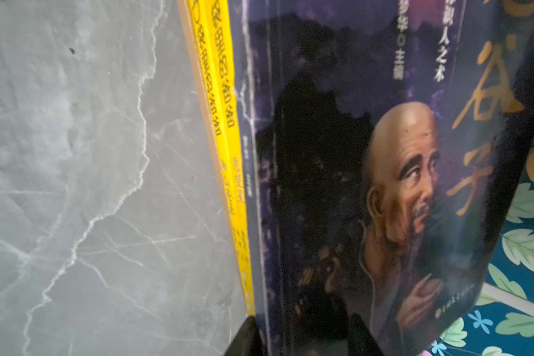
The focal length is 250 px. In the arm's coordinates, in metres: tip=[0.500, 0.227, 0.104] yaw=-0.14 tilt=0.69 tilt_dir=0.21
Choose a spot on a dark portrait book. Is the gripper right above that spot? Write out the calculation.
Dark portrait book: pixel (391, 163)
Where the gripper would land: (298, 327)
Offset right in the image ≈ 0.031 m
Offset up in the image ≈ 0.057 m
Image right, in the arm's axes = (cos(yaw), sin(yaw)) = (cos(-0.14), sin(-0.14)) = (0.990, -0.140)
Image up, in the arm's axes = (-sin(yaw), cos(yaw)) = (0.140, 0.990)
Move = offset right × image right + offset up × image up = 0.031 × (0.990, -0.140) + 0.057 × (0.140, 0.990) = (0.039, 0.052) m
New position = tip + move = (0.500, 0.227) + (0.039, 0.052) = (0.539, 0.279) m
Length of the move = √(0.039² + 0.052²) = 0.065 m
Lined up (within 0.02 m)? 0.065 ≥ 0.02, so no
